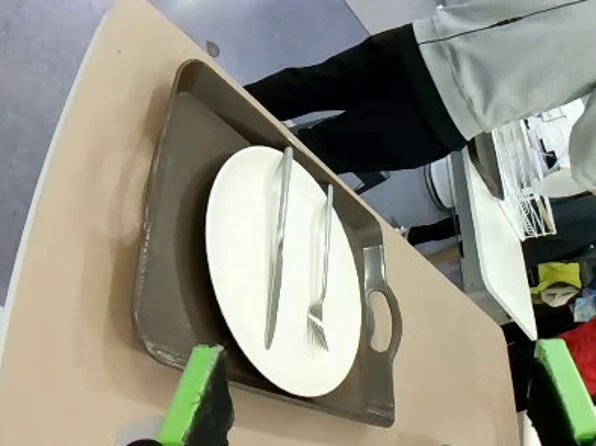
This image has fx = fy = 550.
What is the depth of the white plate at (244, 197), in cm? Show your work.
Actual size ≈ 25.0 cm
Edge pixels: (249, 149), (317, 395)
Size in pixels = √((317 - 249)² + (395 - 149)²) = 255 px
Depth = focal length × actual size / size in pixels = 550 × 25.0 / 255 = 53.9 cm
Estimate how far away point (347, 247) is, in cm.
66.0
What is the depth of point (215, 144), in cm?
51.9
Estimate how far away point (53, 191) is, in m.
0.339
